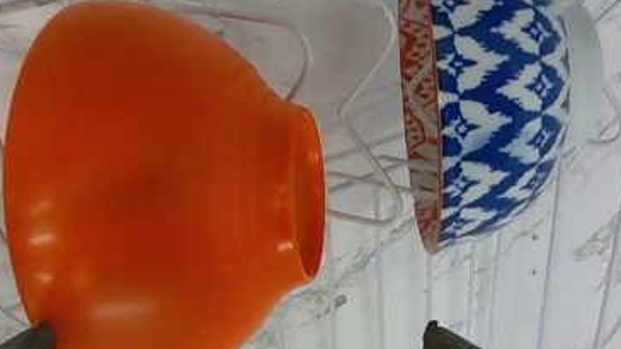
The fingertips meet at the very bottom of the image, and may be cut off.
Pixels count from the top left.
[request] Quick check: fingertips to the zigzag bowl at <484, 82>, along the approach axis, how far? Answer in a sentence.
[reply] The fingertips would draw even with the zigzag bowl at <484, 82> after a forward move of 77 millimetres.
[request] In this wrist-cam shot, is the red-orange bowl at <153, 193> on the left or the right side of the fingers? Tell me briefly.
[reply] The red-orange bowl at <153, 193> lies to the gripper's left.
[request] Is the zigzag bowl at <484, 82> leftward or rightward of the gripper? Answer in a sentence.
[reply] With the gripper as reference, the zigzag bowl at <484, 82> sits to the right.
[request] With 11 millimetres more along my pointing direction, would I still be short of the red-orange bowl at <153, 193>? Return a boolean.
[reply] True
